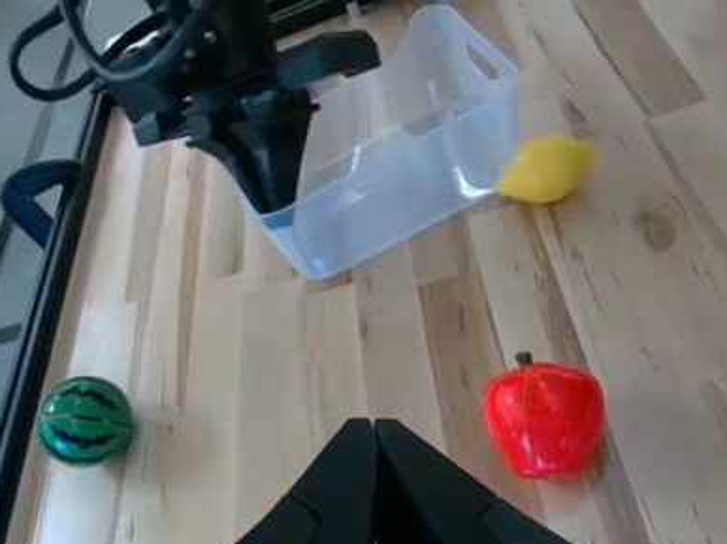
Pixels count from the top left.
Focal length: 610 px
Q: Sliding the small watermelon at pixel 85,416 away from the pepper at pixel 541,403? Push it left or right, as the camera sees it?
A: left
Q: A point further along the ray from the pepper at pixel 541,403 past the small watermelon at pixel 85,416 lies on which side of the small watermelon at pixel 85,416, left or right?
A: left
